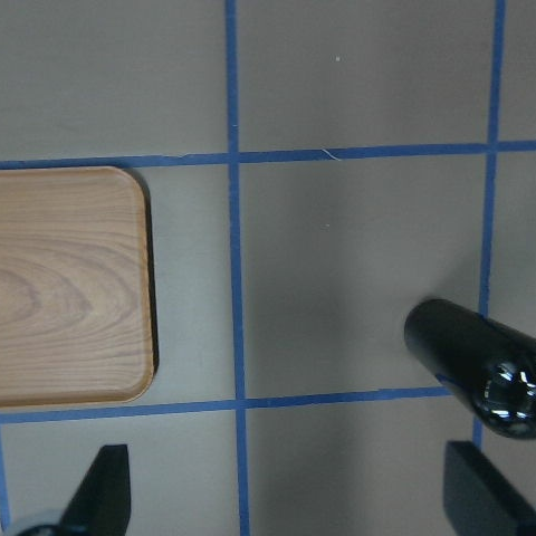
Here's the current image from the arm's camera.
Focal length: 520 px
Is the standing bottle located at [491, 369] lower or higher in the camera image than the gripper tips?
higher

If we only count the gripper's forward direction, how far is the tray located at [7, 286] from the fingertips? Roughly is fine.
33cm

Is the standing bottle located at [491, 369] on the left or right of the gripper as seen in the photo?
right

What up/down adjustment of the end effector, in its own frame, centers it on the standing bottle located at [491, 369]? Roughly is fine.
3cm down

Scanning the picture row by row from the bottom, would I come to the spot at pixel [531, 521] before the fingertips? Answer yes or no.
yes

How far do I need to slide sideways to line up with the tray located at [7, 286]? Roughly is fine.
23cm left

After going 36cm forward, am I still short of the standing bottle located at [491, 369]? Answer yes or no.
no

